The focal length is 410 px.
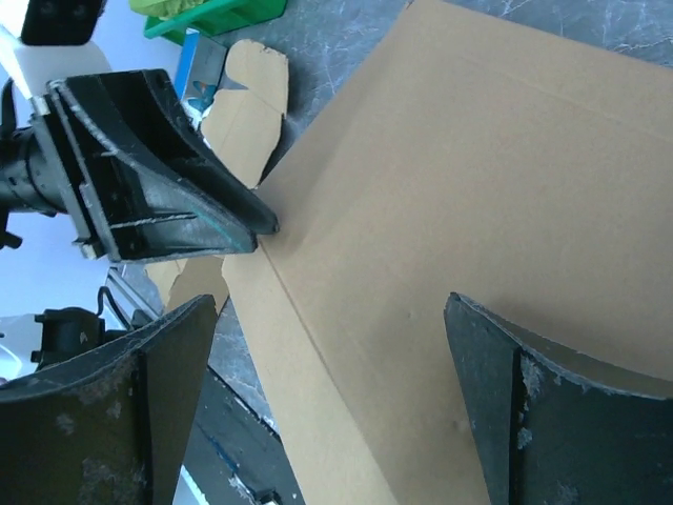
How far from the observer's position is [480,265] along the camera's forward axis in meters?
0.168

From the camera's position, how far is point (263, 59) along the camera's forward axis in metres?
0.465

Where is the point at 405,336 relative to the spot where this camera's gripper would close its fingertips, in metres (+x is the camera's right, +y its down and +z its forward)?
(0.032, 0.016, 0.023)

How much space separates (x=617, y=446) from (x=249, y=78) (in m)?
0.529

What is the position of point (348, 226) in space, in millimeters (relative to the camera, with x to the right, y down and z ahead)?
(7, -14, 217)

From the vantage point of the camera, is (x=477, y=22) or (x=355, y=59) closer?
(x=477, y=22)

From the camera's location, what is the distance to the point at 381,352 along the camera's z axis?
17.6 centimetres

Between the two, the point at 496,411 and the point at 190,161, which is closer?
the point at 496,411

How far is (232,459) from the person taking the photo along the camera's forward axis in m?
0.412

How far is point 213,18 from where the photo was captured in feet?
1.788

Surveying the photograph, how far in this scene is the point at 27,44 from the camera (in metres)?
0.206

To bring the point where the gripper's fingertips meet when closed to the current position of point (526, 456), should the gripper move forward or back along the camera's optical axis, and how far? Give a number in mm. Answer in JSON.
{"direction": "back", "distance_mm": 60}

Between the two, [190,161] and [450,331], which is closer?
[450,331]

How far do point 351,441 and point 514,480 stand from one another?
3.43 inches

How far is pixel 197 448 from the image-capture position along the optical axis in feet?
1.516

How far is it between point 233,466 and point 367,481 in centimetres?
30.0

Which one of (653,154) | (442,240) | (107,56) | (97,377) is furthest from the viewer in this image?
(107,56)

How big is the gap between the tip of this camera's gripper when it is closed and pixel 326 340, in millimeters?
53

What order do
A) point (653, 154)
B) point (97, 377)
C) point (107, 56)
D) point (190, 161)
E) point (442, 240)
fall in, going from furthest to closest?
point (107, 56), point (190, 161), point (442, 240), point (653, 154), point (97, 377)

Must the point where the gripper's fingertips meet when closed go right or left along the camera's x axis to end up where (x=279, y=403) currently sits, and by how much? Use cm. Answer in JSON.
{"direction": "left", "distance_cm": 2.6}

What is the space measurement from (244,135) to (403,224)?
1.197ft

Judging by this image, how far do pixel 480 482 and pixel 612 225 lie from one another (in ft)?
0.331

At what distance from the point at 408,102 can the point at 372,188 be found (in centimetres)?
5.4

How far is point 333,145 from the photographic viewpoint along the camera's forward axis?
251 millimetres

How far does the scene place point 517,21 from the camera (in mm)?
270

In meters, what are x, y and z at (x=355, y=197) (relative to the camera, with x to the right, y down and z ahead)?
(0.011, -0.030, 0.223)

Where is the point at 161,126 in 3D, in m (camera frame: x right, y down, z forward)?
(-0.103, -0.075, 0.244)
